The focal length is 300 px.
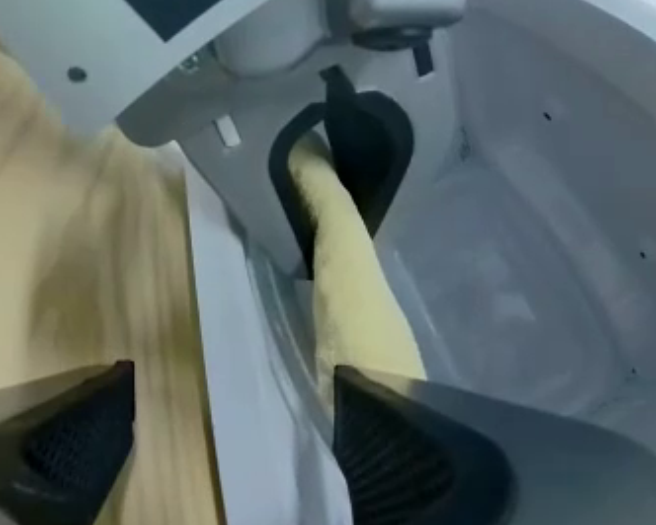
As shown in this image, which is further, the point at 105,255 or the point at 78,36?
the point at 105,255

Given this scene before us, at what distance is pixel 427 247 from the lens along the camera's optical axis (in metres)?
0.37

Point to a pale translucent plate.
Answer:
[249,407]

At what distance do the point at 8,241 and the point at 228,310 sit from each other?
10.1cm

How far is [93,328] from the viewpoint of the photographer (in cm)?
9.8

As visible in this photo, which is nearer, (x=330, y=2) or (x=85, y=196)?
(x=330, y=2)

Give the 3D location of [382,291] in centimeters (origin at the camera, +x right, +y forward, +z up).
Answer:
(2.0, 11.6, -1.1)

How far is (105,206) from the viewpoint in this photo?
0.418 ft

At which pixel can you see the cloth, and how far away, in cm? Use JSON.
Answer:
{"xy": [358, 289], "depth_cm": 11.2}

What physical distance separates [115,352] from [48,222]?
0.07 m

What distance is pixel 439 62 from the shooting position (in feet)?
0.35

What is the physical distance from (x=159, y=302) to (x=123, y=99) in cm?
11.3

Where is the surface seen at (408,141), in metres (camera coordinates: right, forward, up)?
(0.035, 0.122, 0.049)

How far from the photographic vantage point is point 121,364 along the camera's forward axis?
0.211 feet

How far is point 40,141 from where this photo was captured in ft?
0.33

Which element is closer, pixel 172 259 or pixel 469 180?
pixel 172 259

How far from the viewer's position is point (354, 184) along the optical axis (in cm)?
14.1

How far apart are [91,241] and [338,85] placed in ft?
0.43

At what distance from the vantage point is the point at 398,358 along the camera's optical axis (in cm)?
10.7
